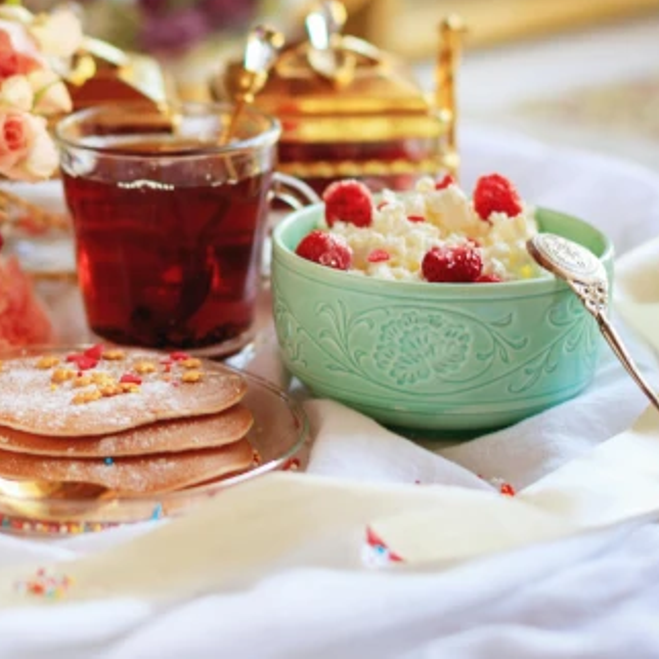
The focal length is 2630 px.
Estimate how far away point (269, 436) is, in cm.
91.9
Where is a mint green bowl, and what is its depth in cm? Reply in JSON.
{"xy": [434, 338], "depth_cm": 92.0}
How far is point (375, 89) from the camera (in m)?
1.103
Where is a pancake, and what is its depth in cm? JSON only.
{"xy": [101, 467], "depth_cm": 88.3}
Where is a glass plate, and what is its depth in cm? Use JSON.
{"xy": [60, 516], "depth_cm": 86.7}
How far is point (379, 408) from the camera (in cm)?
93.9
